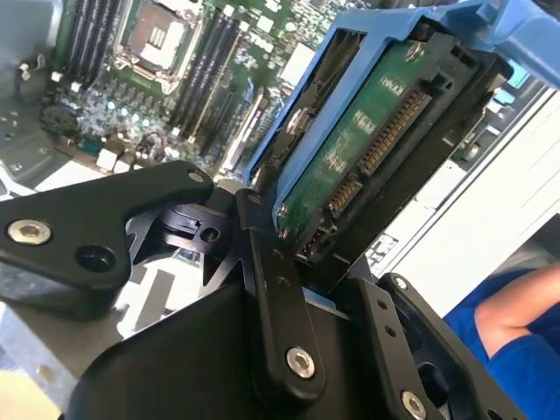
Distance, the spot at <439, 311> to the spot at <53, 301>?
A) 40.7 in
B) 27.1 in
B
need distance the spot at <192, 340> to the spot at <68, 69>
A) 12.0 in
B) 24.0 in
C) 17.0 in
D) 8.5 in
C
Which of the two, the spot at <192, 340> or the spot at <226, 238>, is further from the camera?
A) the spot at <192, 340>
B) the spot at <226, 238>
B
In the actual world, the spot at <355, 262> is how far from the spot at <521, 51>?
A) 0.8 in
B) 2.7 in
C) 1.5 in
B
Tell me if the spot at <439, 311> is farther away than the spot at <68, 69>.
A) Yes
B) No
A
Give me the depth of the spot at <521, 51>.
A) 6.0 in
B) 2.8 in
B
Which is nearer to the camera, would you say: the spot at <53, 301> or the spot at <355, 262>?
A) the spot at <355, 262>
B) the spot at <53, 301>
B
